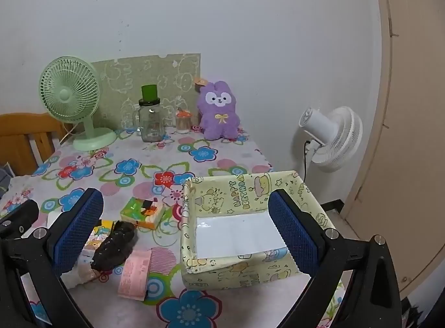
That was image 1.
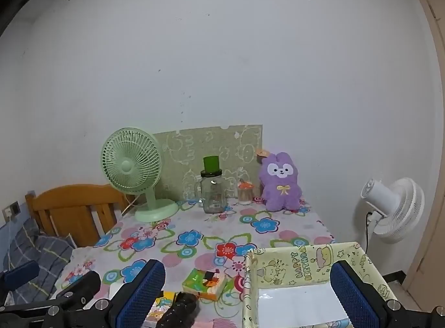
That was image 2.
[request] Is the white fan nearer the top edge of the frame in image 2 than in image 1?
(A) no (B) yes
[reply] A
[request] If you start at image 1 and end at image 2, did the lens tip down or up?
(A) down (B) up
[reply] B
